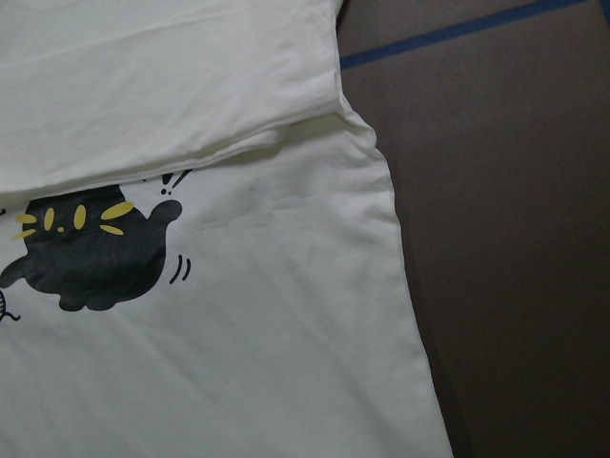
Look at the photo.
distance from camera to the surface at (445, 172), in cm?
About 29.4 cm from the camera.

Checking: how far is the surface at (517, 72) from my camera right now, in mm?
Around 298 mm.

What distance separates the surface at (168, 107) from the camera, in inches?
Maybe 13.9 in.

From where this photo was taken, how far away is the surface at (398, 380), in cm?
It's about 26.9 cm away.

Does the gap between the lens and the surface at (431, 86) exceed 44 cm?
no

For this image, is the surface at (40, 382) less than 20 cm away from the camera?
no

